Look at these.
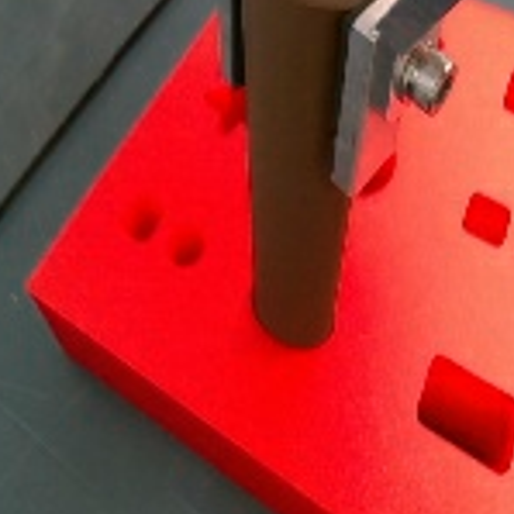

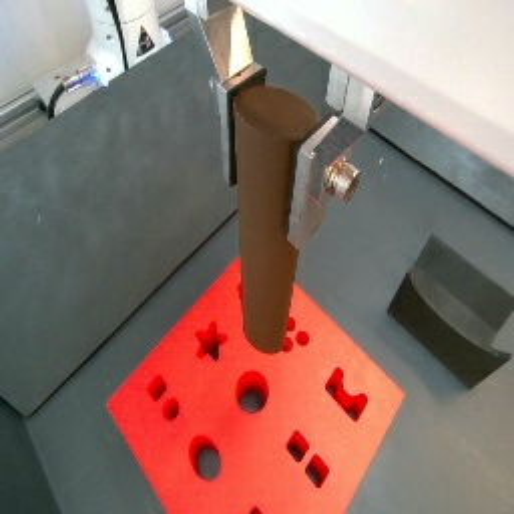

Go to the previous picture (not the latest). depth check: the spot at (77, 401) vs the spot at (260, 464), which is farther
the spot at (77, 401)
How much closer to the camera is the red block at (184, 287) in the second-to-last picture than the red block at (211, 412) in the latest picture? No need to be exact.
0.10 m
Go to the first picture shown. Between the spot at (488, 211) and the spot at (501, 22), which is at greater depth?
the spot at (501, 22)
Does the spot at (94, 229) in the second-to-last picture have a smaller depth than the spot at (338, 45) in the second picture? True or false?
false
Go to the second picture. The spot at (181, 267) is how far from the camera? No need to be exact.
about 0.47 m
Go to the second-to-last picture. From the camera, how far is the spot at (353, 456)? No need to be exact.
about 0.20 m
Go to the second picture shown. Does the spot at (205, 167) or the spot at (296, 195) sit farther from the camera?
the spot at (205, 167)
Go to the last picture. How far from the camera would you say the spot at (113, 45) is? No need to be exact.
about 0.52 m
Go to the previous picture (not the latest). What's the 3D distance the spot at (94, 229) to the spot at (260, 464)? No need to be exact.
about 0.11 m
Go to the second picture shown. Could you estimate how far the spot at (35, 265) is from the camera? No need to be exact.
about 0.37 m
